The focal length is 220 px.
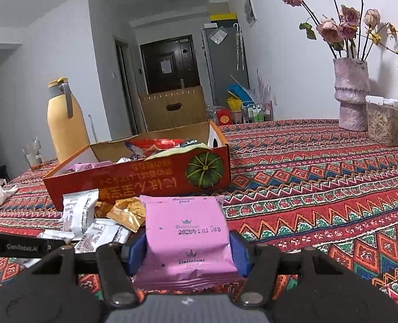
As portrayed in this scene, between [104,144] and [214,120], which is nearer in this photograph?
[104,144]

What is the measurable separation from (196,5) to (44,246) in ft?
15.896

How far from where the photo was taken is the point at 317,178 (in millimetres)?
324

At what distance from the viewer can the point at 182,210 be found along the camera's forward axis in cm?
14.8

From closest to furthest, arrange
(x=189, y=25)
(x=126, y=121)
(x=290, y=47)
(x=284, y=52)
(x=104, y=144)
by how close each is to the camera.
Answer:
(x=104, y=144)
(x=290, y=47)
(x=284, y=52)
(x=126, y=121)
(x=189, y=25)

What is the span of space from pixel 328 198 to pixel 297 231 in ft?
0.289

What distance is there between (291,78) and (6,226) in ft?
5.538

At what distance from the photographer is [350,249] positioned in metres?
0.170

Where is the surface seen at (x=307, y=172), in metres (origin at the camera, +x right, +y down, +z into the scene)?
(0.191, 0.016, 0.350)

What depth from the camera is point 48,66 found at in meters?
2.417

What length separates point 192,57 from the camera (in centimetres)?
449.1

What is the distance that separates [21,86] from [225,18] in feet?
10.862

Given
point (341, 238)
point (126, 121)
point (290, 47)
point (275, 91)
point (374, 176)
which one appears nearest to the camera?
point (341, 238)

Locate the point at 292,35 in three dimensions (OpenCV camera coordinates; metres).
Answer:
(0.620, -0.847, 1.184)

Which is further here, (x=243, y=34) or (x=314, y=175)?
(x=243, y=34)

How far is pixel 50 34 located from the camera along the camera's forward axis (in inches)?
88.25

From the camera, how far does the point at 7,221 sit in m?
0.317

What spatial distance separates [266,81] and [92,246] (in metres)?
2.201

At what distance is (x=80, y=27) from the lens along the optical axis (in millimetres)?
2263

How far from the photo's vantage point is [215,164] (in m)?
0.321

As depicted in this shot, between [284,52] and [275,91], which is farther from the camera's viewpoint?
[275,91]

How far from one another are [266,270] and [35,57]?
12.338 ft

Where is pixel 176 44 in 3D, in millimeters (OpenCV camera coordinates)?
(-471, -2632, 4386)
